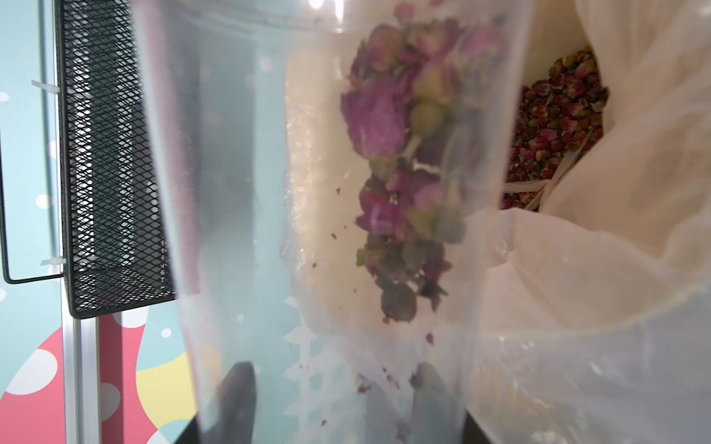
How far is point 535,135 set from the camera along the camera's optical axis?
316 mm

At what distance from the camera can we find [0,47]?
277mm

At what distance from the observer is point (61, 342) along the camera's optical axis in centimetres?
32.3

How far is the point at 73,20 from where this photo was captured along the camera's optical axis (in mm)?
281

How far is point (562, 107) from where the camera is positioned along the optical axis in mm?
296

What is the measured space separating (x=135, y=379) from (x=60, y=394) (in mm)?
73

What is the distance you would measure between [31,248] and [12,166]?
0.275ft

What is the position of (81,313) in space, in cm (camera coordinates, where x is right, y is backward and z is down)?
(-18.9, -19.2, 5.9)

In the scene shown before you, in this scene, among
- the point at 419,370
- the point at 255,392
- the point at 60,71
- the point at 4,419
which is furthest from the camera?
the point at 4,419

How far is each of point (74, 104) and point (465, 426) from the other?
0.41 meters

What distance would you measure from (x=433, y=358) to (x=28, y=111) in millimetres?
453

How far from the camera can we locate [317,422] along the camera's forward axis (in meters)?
0.07

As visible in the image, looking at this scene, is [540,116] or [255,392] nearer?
[255,392]

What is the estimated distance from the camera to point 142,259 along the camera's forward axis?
0.23m

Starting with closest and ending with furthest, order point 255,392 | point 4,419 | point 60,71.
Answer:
point 255,392 < point 60,71 < point 4,419

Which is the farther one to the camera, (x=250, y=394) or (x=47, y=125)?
(x=47, y=125)

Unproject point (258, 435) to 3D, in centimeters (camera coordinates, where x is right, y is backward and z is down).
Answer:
(-2.2, -6.5, 4.4)

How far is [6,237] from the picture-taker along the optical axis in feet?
0.95

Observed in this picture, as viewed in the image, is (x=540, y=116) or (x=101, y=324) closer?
(x=540, y=116)

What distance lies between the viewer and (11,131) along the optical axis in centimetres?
28.7

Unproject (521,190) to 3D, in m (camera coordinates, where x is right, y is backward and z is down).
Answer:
(0.166, -0.315, -0.031)

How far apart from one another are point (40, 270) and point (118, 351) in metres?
0.13

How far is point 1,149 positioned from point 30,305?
16.0 cm
